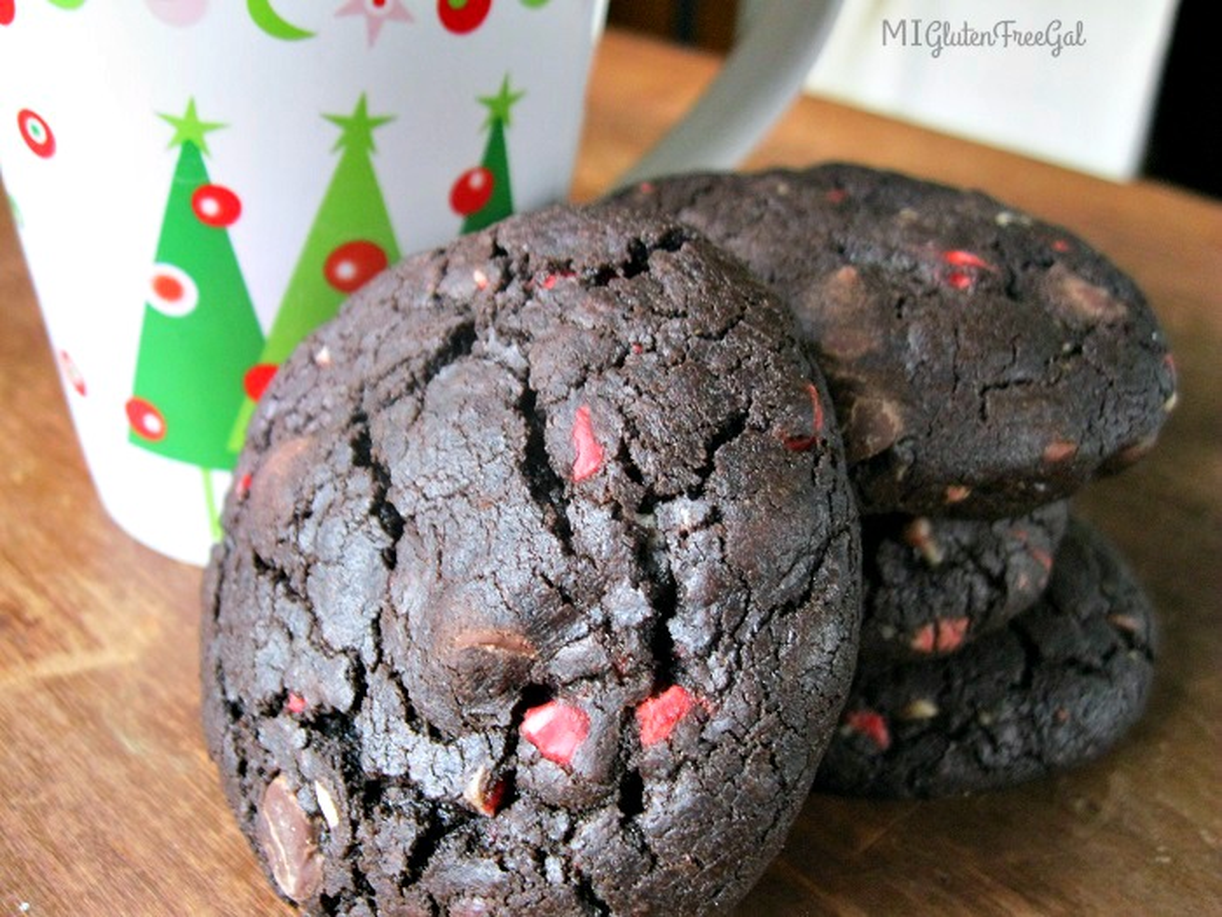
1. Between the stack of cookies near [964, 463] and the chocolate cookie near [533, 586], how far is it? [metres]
I get 0.056 metres.
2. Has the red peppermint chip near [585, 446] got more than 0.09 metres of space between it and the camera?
Yes
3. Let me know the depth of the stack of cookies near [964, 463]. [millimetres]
That's 225 millimetres.
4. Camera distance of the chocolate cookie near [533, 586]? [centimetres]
Roughly 20.2 centimetres from the viewpoint.
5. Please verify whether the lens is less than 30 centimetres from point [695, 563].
Yes
